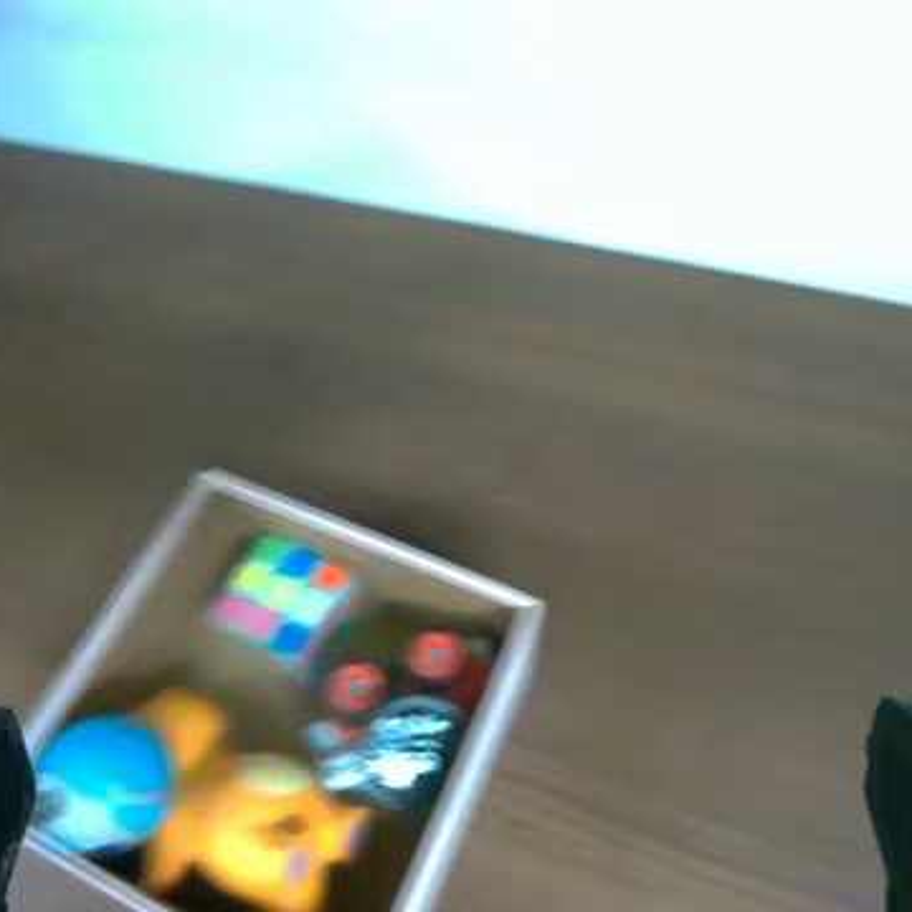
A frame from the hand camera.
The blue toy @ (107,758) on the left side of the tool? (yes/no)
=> Yes.
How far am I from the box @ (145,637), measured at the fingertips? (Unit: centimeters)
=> 36.3 centimeters.
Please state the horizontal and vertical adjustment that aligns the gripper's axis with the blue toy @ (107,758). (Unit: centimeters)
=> 13.8 centimeters left; 19.7 centimeters down.
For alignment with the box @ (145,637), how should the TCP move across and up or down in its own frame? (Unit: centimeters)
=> 14.5 centimeters left; 19.1 centimeters down.
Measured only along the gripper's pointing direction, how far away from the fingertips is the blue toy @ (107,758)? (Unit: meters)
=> 0.195 meters.
